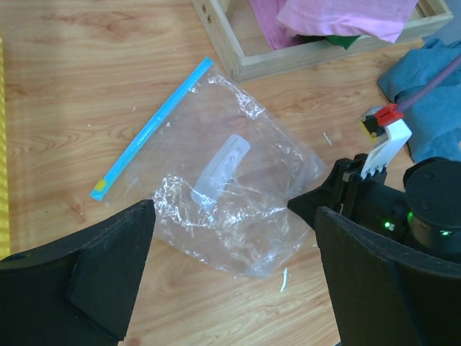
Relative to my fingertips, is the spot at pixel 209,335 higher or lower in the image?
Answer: lower
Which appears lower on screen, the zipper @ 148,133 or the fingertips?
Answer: the fingertips
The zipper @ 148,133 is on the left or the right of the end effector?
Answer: left
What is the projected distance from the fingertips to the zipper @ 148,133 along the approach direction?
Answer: about 21 centimetres
